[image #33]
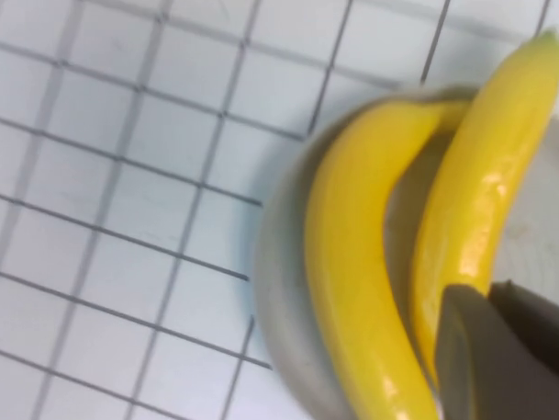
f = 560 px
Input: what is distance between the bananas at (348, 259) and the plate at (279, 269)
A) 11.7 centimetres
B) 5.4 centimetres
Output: B) 5.4 centimetres
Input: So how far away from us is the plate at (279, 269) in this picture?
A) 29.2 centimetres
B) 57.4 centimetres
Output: A) 29.2 centimetres
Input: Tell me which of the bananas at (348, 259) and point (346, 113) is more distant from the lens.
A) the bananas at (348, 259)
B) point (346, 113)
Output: B) point (346, 113)
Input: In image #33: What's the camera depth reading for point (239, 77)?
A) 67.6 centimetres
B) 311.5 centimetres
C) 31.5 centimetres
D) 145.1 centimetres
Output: C) 31.5 centimetres
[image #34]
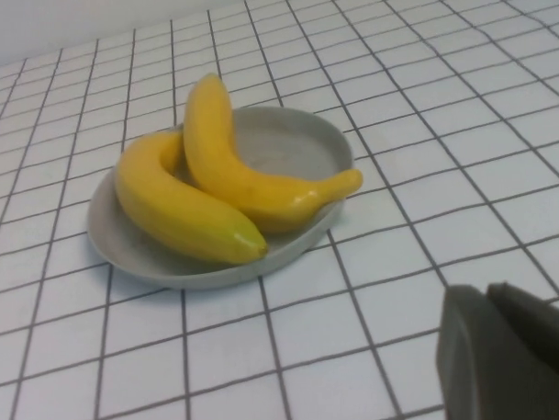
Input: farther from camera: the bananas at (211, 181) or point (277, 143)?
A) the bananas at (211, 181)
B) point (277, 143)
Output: B) point (277, 143)
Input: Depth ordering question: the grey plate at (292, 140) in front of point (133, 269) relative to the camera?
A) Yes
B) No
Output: B) No
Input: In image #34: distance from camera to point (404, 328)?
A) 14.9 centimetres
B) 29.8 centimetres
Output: B) 29.8 centimetres
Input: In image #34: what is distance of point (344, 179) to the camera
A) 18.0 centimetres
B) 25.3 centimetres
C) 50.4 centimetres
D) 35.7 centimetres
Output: D) 35.7 centimetres
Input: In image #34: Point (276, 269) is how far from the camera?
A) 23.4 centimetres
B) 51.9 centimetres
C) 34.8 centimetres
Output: C) 34.8 centimetres
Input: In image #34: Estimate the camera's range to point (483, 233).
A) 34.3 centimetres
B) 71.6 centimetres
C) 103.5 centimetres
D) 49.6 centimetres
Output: A) 34.3 centimetres
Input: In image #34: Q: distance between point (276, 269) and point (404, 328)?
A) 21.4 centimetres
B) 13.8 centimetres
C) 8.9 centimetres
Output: C) 8.9 centimetres
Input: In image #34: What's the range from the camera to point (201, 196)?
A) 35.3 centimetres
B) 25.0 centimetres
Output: A) 35.3 centimetres
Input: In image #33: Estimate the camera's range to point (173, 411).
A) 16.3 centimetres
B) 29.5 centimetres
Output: B) 29.5 centimetres
